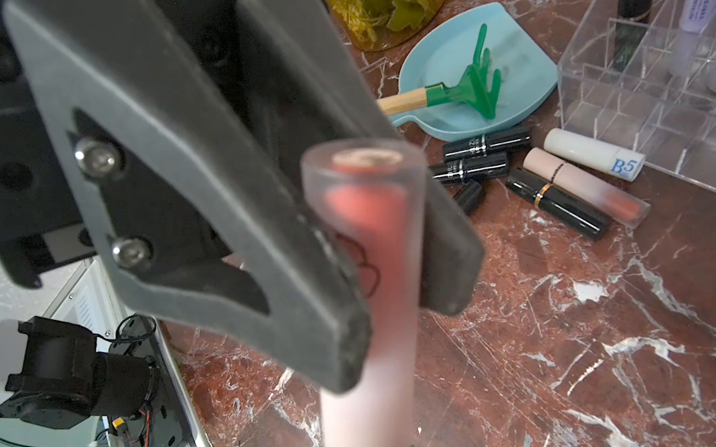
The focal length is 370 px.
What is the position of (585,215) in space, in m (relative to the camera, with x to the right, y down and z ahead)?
(0.164, -0.004, 0.266)

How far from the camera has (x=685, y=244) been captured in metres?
0.244

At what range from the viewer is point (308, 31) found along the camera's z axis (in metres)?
0.090

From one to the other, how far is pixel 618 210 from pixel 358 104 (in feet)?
0.849

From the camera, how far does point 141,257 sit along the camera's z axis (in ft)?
0.282

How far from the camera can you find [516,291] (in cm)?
28.5

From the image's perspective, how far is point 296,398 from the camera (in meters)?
0.345

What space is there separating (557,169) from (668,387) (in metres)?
0.154

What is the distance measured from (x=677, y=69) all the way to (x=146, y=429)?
583 mm

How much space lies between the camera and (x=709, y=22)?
9.59 inches

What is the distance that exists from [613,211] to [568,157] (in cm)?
5.5

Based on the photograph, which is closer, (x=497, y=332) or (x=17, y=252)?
(x=17, y=252)

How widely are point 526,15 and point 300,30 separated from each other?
0.379 meters

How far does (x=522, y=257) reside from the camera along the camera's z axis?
0.960 ft

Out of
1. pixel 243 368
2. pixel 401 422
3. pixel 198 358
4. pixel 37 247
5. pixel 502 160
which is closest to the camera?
pixel 401 422

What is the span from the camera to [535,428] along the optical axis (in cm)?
24.4

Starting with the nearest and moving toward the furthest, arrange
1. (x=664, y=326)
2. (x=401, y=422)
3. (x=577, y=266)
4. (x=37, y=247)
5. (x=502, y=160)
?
(x=401, y=422) < (x=37, y=247) < (x=664, y=326) < (x=577, y=266) < (x=502, y=160)

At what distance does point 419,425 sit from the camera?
0.922 feet

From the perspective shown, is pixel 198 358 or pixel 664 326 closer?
pixel 664 326

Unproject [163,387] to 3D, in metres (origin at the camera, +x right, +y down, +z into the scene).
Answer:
(-0.226, 0.179, 0.424)

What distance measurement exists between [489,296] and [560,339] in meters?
0.058

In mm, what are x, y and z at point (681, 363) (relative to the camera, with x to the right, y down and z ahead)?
(201, 81, 221)
